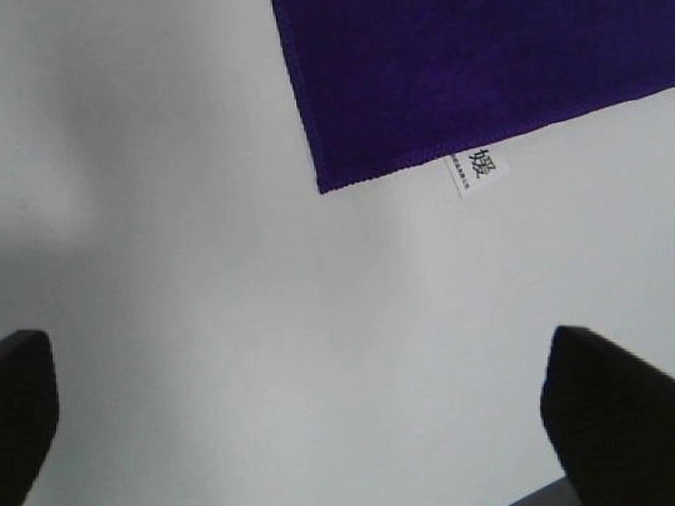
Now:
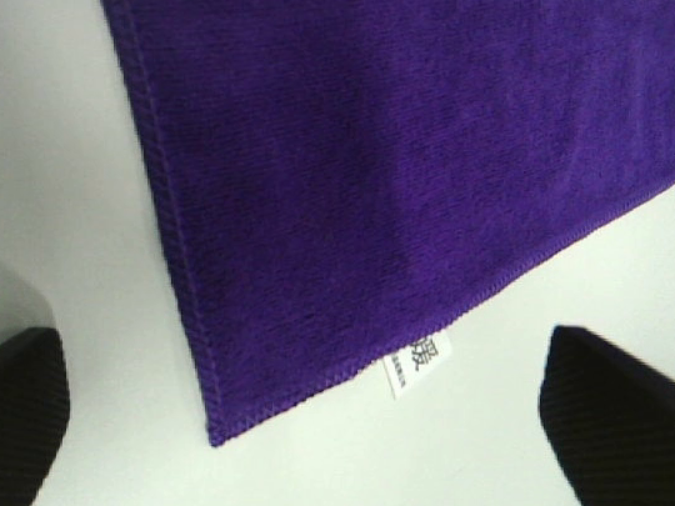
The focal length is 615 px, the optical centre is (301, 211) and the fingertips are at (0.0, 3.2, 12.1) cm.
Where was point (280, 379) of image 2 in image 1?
[365, 155]
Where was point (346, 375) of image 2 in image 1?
[414, 162]
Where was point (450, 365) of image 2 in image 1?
[506, 180]
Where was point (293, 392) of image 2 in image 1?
[375, 167]
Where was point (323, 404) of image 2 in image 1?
[401, 184]
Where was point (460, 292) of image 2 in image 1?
[507, 119]
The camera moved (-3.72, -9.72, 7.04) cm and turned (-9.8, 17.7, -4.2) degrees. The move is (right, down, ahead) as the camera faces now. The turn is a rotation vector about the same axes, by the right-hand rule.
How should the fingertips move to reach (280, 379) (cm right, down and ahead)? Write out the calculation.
Match in image 1: (365, 155)
Lens distortion: small
Corrected for the turn = (365, 155) rotated by (9.8, -17.7, 4.2) degrees = (180, 42)
Shift in y = 42 - 379 = -337 px
Pixels from centre = 42 - 211 = -169 px
Depth = (focal length * move down - pixels from centre * move ahead) / shift = (615 * (-9.72) - (-169) * 7.04) / (-337) = (-5977.8 - (-1189.76)) / (-337) = -4788.04 / (-337) = 14.2 cm
Right of the camera = (x - centre x) * depth / focal length = (280 - 301) * 14.2 / 615 = -0.5 cm
Down from the camera = (y - centre y) * depth / focal length = (379 - 211) * 14.2 / 615 = 3.9 cm
From the fingertips = (right, down, depth) - fingertips = (-0.5, 3.9, 14.2) - (0.0, 3.2, 12.1) = (-0.5, 0.7, 2.1) cm
Between the fingers? no
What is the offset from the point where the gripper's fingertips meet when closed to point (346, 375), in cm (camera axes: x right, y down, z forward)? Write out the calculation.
Match in image 1: (414, 162)
Lens distortion: small
Corrected for the turn = (414, 162) rotated by (9.8, -17.7, 4.2) degrees = (230, 55)
Shift in y = 55 - 375 = -320 px
Pixels from centre = 55 - 211 = -156 px
Depth = (focal length * move down - pixels from centre * move ahead) / shift = (615 * (-9.72) - (-156) * 7.04) / (-320) = (-5977.8 - (-1098.24)) / (-320) = -4879.56 / (-320) = 15.2 cm
Right of the camera = (x - centre x) * depth / focal length = (346 - 301) * 15.2 / 615 = 1.1 cm
Down from the camera = (y - centre y) * depth / focal length = (375 - 211) * 15.2 / 615 = 4.1 cm
From the fingertips = (right, down, depth) - fingertips = (1.1, 4.1, 15.2) - (0.0, 3.2, 12.1) = (1.1, 0.9, 3.1) cm
Between the fingers? no
